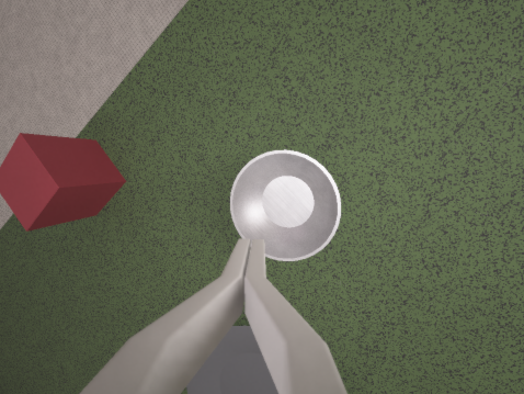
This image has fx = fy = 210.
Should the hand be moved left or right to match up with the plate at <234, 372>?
Left
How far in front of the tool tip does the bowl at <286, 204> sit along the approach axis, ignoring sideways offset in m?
About 0.130 metres
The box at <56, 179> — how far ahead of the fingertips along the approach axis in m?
About 0.125 metres
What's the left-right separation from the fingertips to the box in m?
Left by 0.227 metres
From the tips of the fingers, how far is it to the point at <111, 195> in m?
About 0.301 metres
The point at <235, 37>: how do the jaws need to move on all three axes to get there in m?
Left by 0.031 metres; up by 0.169 metres; forward by 0.169 metres
